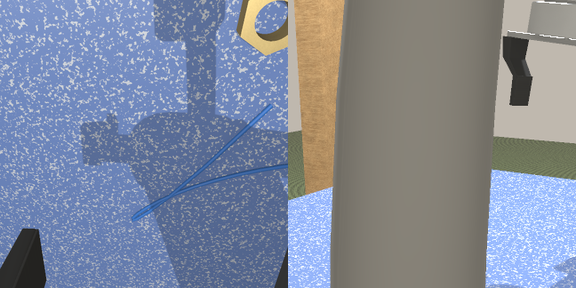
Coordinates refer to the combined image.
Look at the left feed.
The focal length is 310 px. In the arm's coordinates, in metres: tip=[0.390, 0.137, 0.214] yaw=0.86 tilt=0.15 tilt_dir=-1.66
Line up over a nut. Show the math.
Nut: at (280, 35)
Going straight down, the gripper lands at: (174, 76)
Offset right in the picture ~ 0.067 m
Offset up in the picture ~ 0.038 m
Picture right, in the arm's axes = (cos(yaw), sin(yaw)) = (cos(0.86), sin(0.86)) = (0.652, 0.758)
Picture up, in the arm's axes = (-sin(yaw), cos(yaw)) = (-0.758, 0.652)
Move = offset right * picture right + offset up * picture up = 0.067 * (0.652, 0.758) + 0.038 * (-0.758, 0.652) = (0.015, 0.076) m
New position = tip + move = (0.390, 0.137) + (0.015, 0.076) = (0.405, 0.213) m
Length of the move = sqrt(0.015**2 + 0.076**2) = 0.077 m
Lined up to begin with (within 0.02 m)? 0.077 >= 0.02, so no
